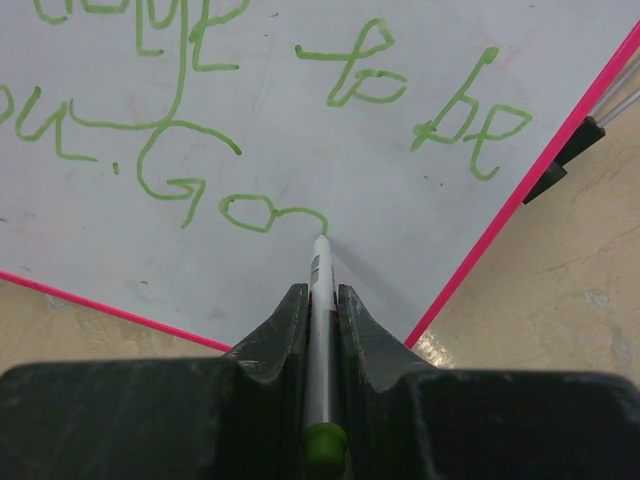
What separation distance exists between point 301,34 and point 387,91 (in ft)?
0.139

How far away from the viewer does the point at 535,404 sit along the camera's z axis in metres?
0.033

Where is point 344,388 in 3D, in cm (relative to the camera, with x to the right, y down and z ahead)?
(0.4, 3.3, 9.2)

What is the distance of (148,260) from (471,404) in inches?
8.71

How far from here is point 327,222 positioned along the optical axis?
20.3 centimetres

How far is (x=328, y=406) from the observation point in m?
0.083

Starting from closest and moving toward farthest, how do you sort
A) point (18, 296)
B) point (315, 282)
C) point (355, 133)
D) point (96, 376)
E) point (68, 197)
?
point (96, 376) < point (315, 282) < point (355, 133) < point (68, 197) < point (18, 296)

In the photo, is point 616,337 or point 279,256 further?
point 616,337

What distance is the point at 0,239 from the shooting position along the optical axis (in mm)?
220

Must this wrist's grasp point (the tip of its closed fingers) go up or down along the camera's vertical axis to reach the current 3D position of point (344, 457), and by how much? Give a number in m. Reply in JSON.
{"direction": "down", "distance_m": 0.025}

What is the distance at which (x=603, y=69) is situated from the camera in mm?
159

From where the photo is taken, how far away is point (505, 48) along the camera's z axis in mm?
157

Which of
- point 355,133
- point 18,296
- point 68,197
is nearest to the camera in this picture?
point 355,133

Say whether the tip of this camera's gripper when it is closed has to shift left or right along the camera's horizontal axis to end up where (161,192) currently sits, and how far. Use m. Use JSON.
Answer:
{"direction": "left", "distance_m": 0.083}

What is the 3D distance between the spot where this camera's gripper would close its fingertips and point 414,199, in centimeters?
7.5

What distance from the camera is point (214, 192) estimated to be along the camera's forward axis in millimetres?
198

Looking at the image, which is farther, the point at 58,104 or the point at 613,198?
the point at 613,198

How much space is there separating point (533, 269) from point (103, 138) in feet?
0.901

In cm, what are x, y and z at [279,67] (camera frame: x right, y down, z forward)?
(-2.0, -7.5, 16.5)

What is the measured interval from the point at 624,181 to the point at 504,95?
0.575ft

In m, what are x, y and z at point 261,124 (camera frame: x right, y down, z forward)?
(-0.030, -0.055, 0.178)

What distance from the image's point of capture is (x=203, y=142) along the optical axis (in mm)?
184

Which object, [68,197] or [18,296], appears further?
[18,296]

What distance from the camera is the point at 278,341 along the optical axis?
0.299 feet

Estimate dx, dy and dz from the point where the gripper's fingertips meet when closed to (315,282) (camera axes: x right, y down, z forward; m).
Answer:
(-0.003, -0.004, 0.002)

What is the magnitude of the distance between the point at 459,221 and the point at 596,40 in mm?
92

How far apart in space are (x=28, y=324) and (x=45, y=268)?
0.292 feet
